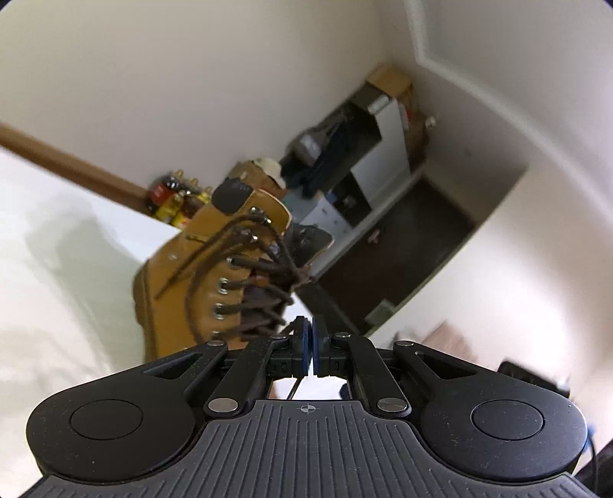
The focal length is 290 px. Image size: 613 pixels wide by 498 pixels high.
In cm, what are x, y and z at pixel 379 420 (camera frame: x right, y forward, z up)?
(1.6, 5.5, -3.7)

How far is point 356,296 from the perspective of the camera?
148.92 inches

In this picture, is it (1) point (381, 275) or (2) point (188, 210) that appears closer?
(2) point (188, 210)

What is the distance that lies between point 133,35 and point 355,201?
10.512 ft

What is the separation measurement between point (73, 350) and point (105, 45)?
1613mm

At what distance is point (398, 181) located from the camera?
355.9 cm

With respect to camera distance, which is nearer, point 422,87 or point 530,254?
point 530,254

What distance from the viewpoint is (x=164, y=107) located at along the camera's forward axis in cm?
146.8

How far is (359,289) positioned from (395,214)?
3.757 feet

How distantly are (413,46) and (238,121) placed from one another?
159.0cm

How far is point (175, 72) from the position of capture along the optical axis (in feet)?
4.37

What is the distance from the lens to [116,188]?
5.323 feet

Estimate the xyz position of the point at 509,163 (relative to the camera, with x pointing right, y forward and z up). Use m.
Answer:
(1.917, 2.126, 0.838)

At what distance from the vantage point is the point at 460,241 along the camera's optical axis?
3.40 m

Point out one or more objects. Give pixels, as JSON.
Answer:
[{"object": "tan leather work boot", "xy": [179, 268]}, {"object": "white table", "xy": [57, 268]}]

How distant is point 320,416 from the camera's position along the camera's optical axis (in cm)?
5.7

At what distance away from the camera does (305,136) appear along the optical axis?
92.15 inches

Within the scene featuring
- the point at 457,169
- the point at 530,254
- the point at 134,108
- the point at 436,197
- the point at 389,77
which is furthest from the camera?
the point at 436,197
